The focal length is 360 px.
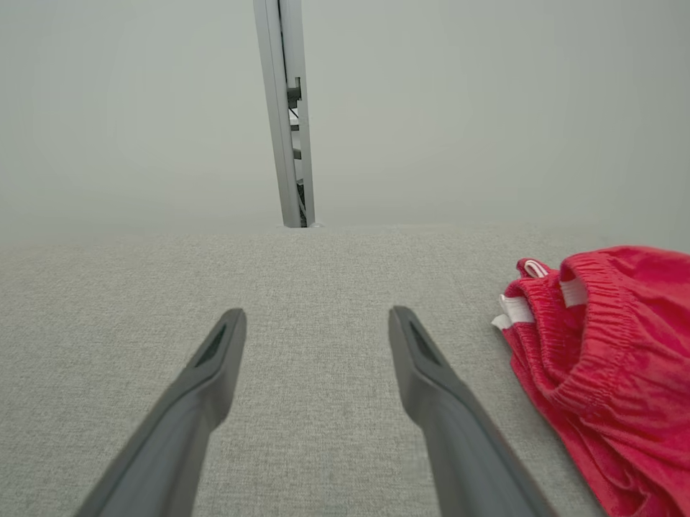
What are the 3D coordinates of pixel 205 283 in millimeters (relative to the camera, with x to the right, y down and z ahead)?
(-123, 22, 302)

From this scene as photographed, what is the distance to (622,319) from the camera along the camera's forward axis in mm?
164

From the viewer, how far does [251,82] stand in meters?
0.516

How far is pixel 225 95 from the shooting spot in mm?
523

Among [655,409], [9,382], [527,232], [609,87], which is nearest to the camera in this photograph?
[655,409]

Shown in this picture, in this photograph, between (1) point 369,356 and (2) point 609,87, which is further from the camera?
(2) point 609,87

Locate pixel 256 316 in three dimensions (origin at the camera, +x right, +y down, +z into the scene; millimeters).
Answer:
(-67, 44, 262)

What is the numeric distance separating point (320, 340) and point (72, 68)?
1.935 feet

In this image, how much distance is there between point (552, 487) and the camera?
6.53 inches

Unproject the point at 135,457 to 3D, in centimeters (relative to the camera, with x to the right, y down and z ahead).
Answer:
(-3.5, 3.4, 5.6)

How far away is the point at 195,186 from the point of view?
0.599 meters

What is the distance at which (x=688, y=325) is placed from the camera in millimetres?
173

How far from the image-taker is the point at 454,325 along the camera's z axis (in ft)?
0.834

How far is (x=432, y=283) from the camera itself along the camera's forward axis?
30.1cm

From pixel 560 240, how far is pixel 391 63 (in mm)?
339

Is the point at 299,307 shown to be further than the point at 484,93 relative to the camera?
No

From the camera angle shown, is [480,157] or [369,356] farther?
[480,157]

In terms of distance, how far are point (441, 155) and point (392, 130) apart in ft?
0.304

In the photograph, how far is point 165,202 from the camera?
61.5 centimetres

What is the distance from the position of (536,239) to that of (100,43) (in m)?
0.638

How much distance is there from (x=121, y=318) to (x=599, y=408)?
0.301 m

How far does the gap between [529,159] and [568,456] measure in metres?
0.531

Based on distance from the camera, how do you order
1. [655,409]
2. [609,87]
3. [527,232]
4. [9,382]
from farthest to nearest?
[609,87] → [527,232] → [9,382] → [655,409]
